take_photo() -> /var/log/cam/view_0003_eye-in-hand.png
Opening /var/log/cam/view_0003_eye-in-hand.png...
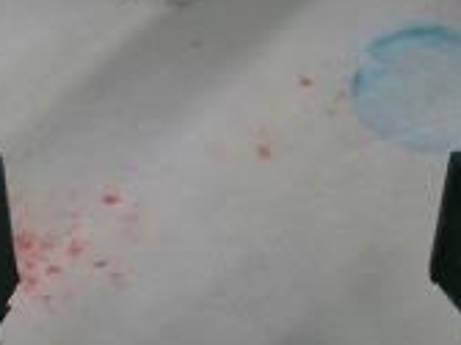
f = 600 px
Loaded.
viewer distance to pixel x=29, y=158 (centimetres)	18
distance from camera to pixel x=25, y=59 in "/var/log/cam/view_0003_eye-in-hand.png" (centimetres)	21
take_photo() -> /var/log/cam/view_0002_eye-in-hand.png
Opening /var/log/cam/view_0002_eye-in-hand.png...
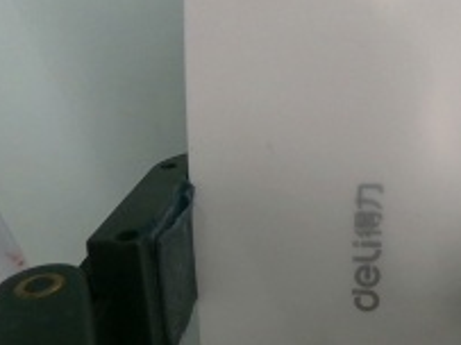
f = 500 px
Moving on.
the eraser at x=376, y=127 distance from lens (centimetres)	8
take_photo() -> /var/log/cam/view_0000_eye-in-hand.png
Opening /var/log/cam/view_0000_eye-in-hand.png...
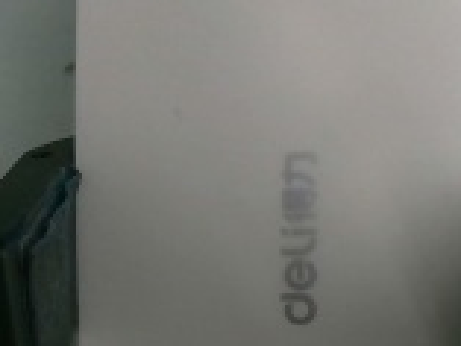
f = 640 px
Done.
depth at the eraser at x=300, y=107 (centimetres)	8
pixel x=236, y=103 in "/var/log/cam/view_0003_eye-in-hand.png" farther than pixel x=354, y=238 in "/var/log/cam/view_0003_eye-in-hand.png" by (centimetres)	3
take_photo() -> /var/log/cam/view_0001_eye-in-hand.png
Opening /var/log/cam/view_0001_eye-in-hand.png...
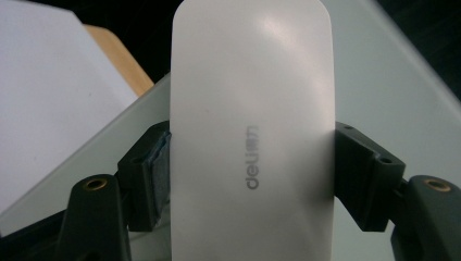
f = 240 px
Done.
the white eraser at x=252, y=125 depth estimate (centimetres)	9
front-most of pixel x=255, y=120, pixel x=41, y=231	pixel x=41, y=231
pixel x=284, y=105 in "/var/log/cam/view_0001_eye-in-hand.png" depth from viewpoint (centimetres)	9
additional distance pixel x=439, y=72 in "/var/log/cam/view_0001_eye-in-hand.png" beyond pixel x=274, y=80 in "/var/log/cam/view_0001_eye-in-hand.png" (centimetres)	127
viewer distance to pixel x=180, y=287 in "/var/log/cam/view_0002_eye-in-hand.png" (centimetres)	8
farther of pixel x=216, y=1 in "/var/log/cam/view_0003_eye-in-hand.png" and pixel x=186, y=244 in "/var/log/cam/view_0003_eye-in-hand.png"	pixel x=216, y=1 in "/var/log/cam/view_0003_eye-in-hand.png"
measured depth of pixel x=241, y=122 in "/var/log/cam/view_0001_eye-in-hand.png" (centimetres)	9
